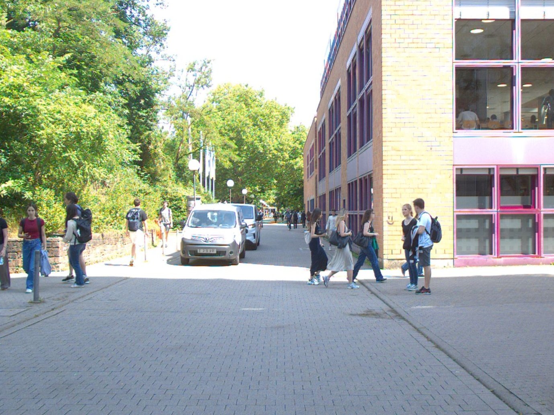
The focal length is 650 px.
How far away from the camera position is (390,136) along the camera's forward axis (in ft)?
59.4

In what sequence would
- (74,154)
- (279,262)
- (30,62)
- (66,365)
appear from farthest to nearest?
(279,262)
(30,62)
(74,154)
(66,365)

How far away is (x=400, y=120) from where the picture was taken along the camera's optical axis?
18091 mm

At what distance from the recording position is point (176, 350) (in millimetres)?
7338

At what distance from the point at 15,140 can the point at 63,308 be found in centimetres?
886

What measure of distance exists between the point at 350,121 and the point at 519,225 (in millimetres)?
11143

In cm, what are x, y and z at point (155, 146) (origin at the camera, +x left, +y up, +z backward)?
(905, 433, -4884)

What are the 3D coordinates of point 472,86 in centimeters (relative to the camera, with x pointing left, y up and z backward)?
(-881, 522, -2890)

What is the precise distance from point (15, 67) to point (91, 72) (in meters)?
10.3

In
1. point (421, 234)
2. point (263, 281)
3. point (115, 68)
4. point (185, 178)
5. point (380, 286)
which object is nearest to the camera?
point (421, 234)

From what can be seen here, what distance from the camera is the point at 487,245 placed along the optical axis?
1836cm

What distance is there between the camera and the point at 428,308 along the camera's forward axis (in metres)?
10.6

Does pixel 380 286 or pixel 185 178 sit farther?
pixel 185 178

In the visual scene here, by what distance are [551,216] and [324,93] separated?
2594cm

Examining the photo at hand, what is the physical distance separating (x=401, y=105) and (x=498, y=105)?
2136cm

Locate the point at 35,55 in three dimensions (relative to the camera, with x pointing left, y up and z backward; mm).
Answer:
(7471, 4497, -20571)

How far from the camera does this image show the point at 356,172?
25.0 m

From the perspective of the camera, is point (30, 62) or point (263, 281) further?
point (30, 62)

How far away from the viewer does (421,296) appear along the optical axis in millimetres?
12185

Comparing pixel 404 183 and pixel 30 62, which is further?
pixel 30 62

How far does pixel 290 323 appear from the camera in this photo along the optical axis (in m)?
9.27

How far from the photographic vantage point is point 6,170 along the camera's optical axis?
17746mm

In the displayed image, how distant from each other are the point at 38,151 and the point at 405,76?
1094 centimetres
